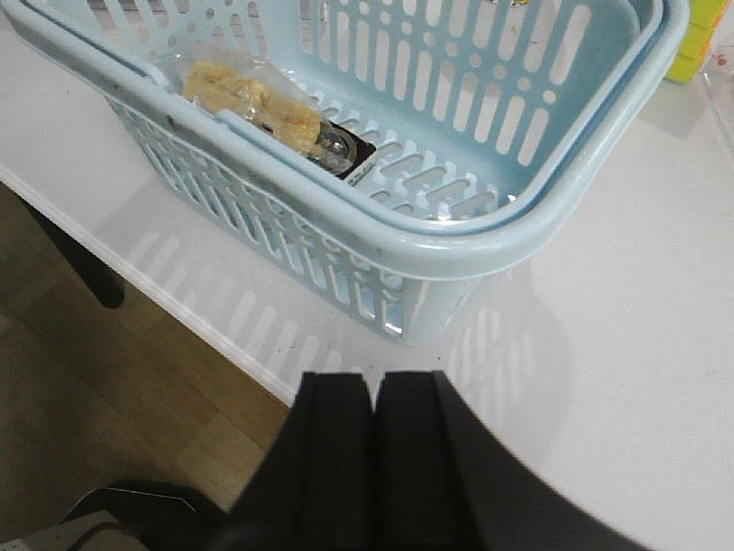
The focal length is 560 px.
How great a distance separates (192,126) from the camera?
236mm

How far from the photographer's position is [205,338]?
15.30 inches

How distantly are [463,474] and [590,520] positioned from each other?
0.054 feet

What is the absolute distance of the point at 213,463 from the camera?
115.4cm

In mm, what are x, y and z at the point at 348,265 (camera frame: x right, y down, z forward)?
(-8, 2, 304)

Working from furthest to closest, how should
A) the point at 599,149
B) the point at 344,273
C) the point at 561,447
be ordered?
the point at 561,447, the point at 344,273, the point at 599,149

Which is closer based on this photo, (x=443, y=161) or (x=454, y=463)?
(x=454, y=463)

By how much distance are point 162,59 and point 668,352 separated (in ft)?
1.312

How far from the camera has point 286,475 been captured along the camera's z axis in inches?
3.24

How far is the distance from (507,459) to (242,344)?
0.319 metres

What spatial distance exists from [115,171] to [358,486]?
44.1 centimetres

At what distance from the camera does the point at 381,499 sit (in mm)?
80

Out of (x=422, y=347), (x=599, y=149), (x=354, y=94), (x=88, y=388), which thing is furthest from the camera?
(x=88, y=388)

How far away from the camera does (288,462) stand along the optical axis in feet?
0.282

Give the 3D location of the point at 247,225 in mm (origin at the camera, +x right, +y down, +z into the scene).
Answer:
(-78, -25, 382)

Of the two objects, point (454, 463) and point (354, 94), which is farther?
point (354, 94)

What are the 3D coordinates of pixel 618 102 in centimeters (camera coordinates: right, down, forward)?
(10.8, -6.8, 24.1)

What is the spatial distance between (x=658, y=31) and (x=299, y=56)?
0.307 m

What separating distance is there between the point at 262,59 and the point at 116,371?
3.237 ft

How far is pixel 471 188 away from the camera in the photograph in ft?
1.451

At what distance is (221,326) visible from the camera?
0.391 meters

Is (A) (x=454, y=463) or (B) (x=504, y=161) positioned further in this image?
(B) (x=504, y=161)

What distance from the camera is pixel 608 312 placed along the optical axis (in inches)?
15.59
